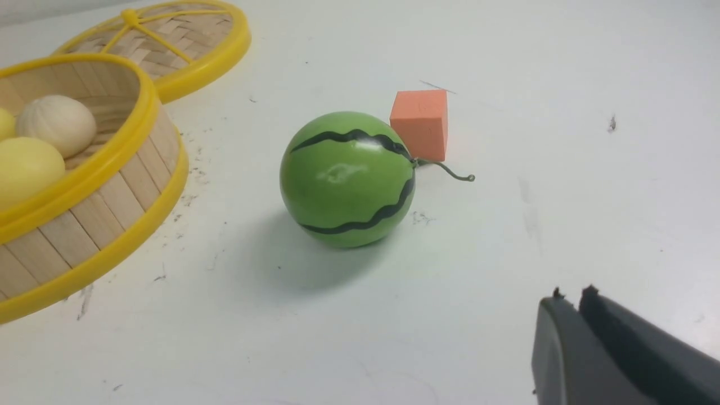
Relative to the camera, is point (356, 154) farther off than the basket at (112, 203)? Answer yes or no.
No.
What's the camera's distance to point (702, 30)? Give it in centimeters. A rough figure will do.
Maybe 41 centimeters.
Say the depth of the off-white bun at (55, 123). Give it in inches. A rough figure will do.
It's about 14 inches away.
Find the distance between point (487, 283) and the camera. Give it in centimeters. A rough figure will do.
Estimated at 27 centimeters.
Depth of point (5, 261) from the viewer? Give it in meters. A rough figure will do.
About 0.28 meters.
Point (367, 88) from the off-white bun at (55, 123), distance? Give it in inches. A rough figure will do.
I'd say 9 inches.
